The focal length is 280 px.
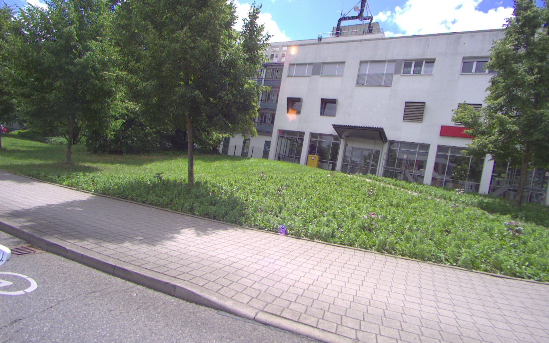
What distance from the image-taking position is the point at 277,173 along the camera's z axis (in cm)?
1598

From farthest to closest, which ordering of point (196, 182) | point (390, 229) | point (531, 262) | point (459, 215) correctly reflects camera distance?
point (196, 182), point (459, 215), point (390, 229), point (531, 262)

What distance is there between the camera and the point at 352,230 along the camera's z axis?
7023mm

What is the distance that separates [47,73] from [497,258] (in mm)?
17394

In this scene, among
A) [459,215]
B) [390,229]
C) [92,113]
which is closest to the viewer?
[390,229]

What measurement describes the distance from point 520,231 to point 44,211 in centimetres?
1110

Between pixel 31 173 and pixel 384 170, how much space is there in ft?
76.9

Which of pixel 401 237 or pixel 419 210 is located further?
pixel 419 210

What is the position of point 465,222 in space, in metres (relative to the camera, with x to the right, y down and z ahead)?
(5.58, 1.23, 8.29)

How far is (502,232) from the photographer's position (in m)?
7.50

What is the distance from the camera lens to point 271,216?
799 cm

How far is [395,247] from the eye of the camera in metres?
5.97

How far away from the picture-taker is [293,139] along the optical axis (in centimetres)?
3317

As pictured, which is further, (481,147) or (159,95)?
(481,147)

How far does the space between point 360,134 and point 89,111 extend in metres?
18.8

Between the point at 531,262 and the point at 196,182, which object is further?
the point at 196,182

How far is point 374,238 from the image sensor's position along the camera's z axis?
6.64 meters

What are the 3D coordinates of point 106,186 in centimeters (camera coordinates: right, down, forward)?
(-566, 25, 945)

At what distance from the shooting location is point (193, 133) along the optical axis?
1103 cm

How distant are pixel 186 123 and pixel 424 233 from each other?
9.02 m

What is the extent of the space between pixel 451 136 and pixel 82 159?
86.3 feet

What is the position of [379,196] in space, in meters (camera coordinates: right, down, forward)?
(4.03, 0.63, 10.95)

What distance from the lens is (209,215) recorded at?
746cm
